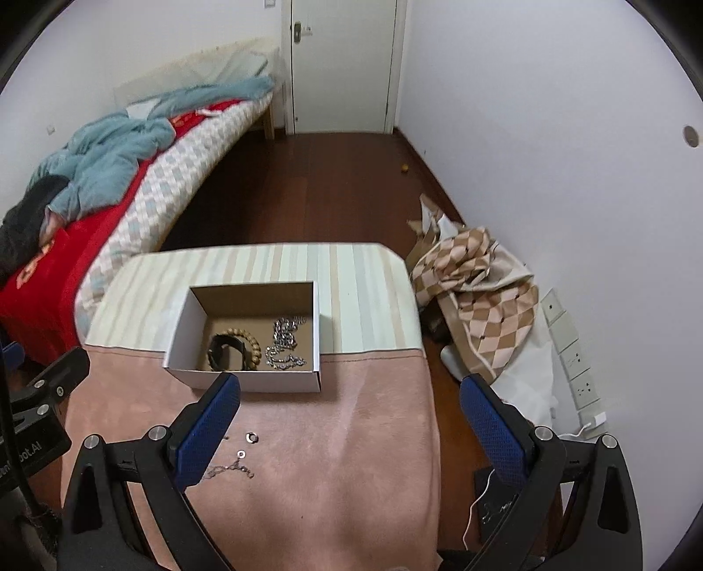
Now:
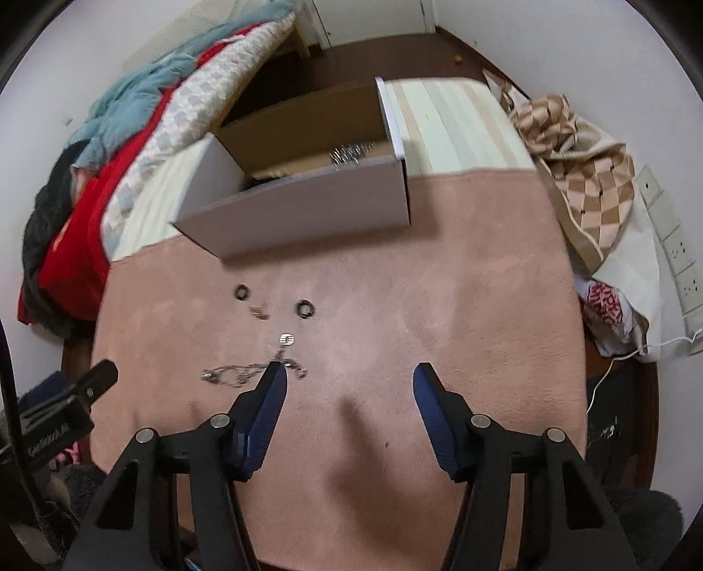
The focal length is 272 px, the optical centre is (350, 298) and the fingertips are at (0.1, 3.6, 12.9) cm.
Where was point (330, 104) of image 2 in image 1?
[279, 291]
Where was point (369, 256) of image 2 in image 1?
[292, 409]
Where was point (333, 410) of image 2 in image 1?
[269, 497]
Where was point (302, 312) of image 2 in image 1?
[250, 439]
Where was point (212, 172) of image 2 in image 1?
[187, 324]
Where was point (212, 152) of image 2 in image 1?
[188, 305]
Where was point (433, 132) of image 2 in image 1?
[350, 310]
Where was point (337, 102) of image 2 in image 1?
[284, 290]
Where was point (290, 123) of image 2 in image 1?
[248, 296]
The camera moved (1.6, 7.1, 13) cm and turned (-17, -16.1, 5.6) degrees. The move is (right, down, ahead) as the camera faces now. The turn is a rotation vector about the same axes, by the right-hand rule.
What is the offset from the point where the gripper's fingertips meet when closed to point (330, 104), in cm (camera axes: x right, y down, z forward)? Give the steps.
Match in image 1: (279, 291)
Lens distortion: too large to triangulate
Depth by eye ≈ 20.1 cm
Right of the camera ≈ -1.8 cm
Down from the camera ≈ -17.7 cm
From the fingertips = (right, down, depth) - fingertips = (-1.8, -17.7, 20.1) - (0.1, 3.6, 12.9) = (-1.9, -21.3, 7.2) cm
Between the fingers? no
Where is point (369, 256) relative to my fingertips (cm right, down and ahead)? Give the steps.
Match in image 1: (292, 409)
Lens distortion: too large to triangulate
Depth by eye ≈ 19.9 cm
Right of the camera = (x - centre x) · depth / focal length = (369 - 350) · 19.9 / 272 = 1.4 cm
Down from the camera = (y - centre y) · depth / focal length = (256 - 298) · 19.9 / 272 = -3.1 cm
From the fingertips = (right, down, depth) - fingertips = (1.4, -3.1, 19.9) - (0.1, 3.6, 12.9) = (1.3, -6.7, 7.0) cm
Between the fingers? no
